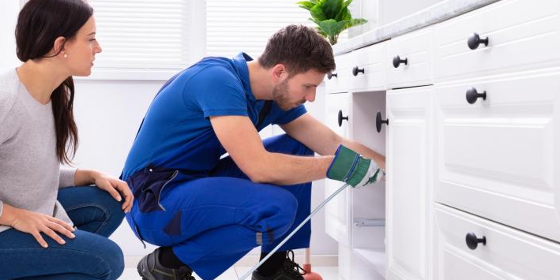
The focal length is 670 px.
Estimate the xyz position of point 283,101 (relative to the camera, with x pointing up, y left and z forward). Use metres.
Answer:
(0.13, -0.01, 2.17)

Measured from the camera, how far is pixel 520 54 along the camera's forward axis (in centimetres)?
122

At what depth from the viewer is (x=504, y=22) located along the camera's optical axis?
1.28m

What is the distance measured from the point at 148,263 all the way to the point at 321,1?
1.33 m

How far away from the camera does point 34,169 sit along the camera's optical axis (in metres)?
1.66

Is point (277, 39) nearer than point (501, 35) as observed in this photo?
No

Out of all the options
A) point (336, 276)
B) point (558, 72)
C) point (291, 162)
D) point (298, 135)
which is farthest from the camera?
point (336, 276)

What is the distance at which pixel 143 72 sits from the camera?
298 cm

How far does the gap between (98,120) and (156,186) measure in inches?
40.7

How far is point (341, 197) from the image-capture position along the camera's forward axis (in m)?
2.50

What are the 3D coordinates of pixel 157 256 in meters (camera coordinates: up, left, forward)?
(-0.38, 0.40, 2.16)

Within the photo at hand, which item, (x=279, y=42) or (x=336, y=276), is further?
(x=336, y=276)

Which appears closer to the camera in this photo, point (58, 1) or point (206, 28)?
point (58, 1)

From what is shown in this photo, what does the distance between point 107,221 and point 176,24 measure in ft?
4.62

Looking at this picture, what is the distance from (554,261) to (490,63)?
41cm

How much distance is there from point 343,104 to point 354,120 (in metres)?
0.13

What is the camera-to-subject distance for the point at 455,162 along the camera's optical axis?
150cm

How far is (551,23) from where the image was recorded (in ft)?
3.66

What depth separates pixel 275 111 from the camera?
2309mm

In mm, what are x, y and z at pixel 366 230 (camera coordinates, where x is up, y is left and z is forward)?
(-323, -306, 2381)

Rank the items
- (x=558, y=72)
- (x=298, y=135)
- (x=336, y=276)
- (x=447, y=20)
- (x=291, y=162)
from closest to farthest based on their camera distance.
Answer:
(x=558, y=72)
(x=447, y=20)
(x=291, y=162)
(x=298, y=135)
(x=336, y=276)

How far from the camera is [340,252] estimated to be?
9.29ft

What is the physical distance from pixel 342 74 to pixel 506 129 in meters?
1.23
